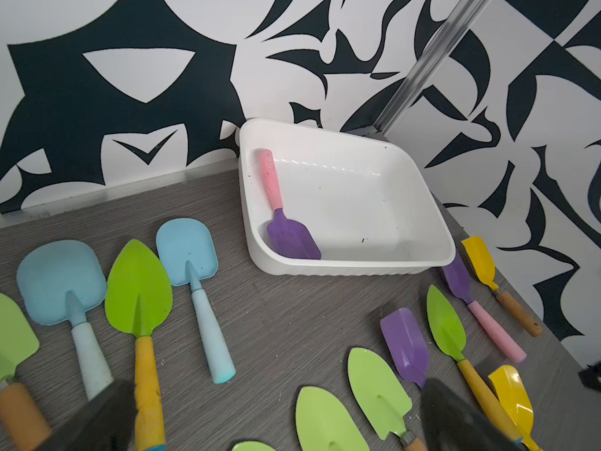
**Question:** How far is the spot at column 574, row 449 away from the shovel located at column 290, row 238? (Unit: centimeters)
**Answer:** ~52.9 centimeters.

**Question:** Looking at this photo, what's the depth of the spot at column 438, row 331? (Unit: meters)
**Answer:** ~0.492 meters.

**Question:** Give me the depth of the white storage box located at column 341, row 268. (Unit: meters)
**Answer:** ~0.402 meters.

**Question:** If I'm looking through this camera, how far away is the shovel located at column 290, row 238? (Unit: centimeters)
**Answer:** ~43.7 centimeters.

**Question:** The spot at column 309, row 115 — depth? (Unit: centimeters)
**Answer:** ~59.6 centimeters.

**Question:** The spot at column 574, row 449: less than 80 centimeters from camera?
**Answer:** Yes.

